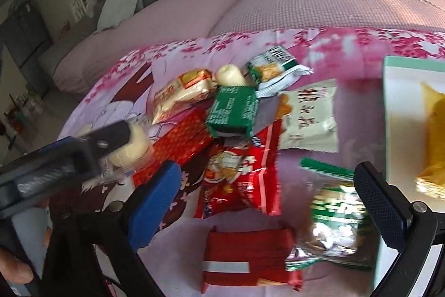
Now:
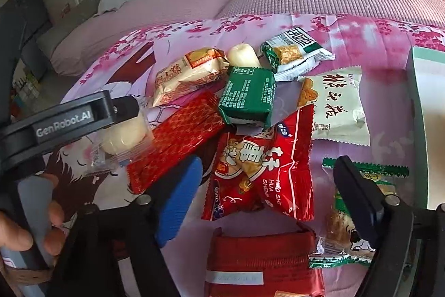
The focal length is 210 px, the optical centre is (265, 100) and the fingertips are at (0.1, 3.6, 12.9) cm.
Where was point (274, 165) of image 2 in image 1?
[247, 171]
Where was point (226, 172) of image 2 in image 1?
[213, 178]
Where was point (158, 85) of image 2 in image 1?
[156, 104]
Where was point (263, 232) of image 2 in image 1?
[249, 229]
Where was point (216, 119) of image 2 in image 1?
[207, 133]
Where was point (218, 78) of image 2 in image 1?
[208, 96]
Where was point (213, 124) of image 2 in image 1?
[204, 137]
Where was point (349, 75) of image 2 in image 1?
[322, 89]
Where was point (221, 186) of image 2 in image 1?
[209, 189]
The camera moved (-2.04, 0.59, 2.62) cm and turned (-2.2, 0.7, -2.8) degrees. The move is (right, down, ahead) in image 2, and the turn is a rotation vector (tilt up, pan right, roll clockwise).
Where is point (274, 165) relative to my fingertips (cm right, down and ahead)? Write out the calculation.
Same point in image 1: (247, 171)
Lens distortion: small
Without the rotation = (247, 171) rotated by (2.2, -0.7, 2.8) degrees = (241, 161)
Shift in x = 241 - 274 = -33 px
Pixels from centre = 241 - 265 = -24 px
Depth = (focal length * move right - pixels from centre * move ahead) / shift = (210 * (-2.04) - (-24) * 2.62) / (-33) = (-428.4 - (-62.88)) / (-33) = -365.52 / (-33) = 11.1 cm
Right of the camera = (x - centre x) * depth / focal length = (274 - 265) * 11.1 / 210 = 0.5 cm
Down from the camera = (y - centre y) * depth / focal length = (165 - 100) * 11.1 / 210 = 3.4 cm
From the fingertips = (right, down, depth) - fingertips = (0.5, 3.4, 11.1) - (0.1, 3.6, 12.9) = (0.4, -0.2, -1.8) cm
Between the fingers? yes
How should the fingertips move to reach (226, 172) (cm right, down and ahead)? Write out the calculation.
Same point in image 1: (213, 178)
Lens distortion: too large to triangulate
Estimated depth ≈ 12.7 cm
Right of the camera ≈ -2.5 cm
Down from the camera ≈ 4.6 cm
From the fingertips = (right, down, depth) - fingertips = (-2.5, 4.6, 12.7) - (0.1, 3.6, 12.9) = (-2.6, 1.0, -0.2) cm
Between the fingers? maybe
